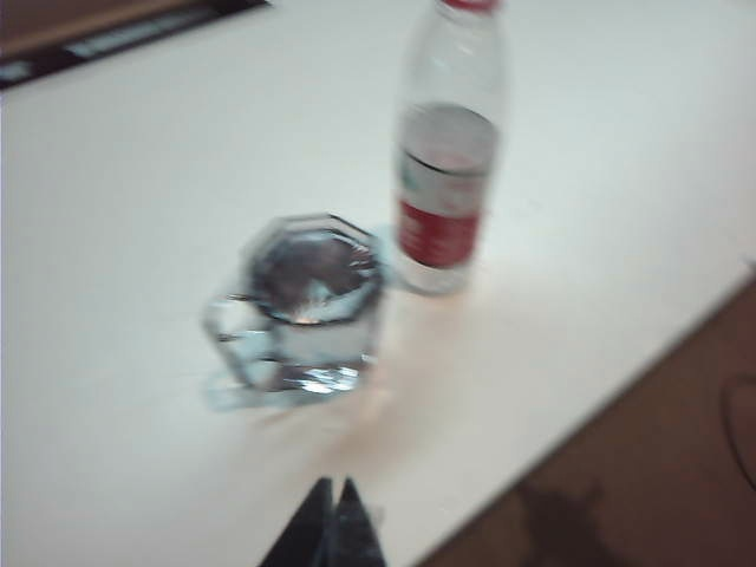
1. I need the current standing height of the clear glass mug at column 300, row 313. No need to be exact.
10cm.
